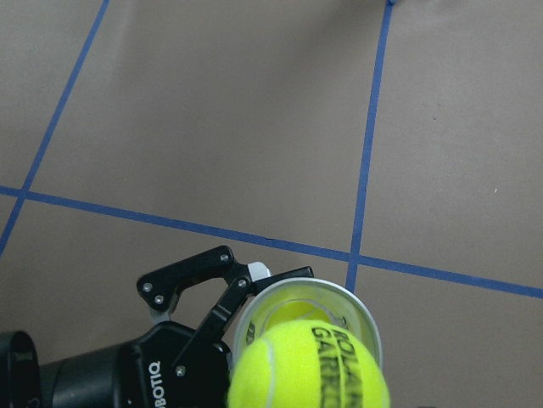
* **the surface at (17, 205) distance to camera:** 472 mm.
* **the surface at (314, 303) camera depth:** 230 mm.
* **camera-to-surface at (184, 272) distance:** 235 mm.
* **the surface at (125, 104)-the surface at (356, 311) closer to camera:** The surface at (356, 311).
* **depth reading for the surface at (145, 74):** 520 mm.
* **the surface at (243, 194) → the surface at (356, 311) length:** 257 mm.
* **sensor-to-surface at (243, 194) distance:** 458 mm.
